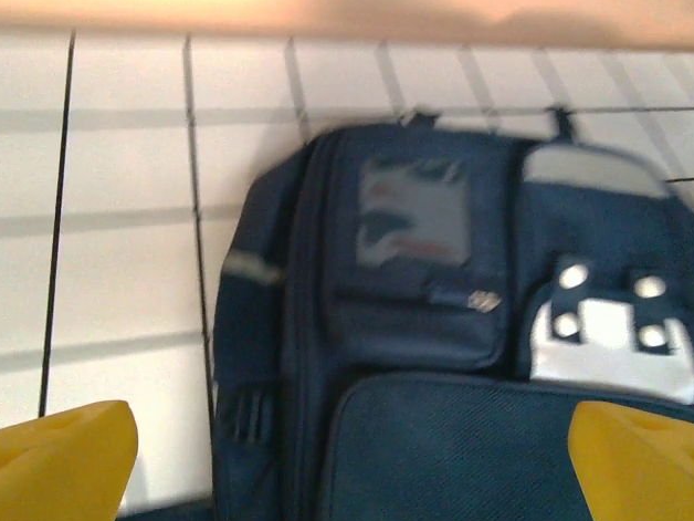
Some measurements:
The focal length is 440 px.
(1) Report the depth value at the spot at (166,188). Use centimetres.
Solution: 35.0 centimetres.
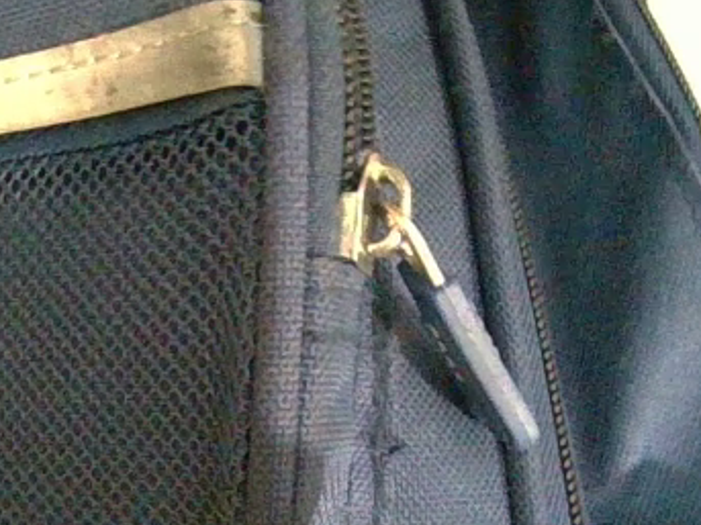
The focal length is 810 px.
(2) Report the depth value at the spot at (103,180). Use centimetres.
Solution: 10.2 centimetres.
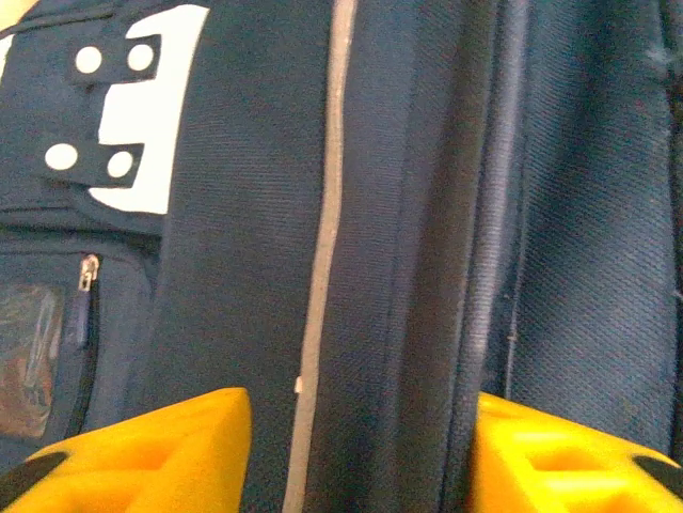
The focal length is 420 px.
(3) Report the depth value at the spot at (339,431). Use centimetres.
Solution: 10.7 centimetres.
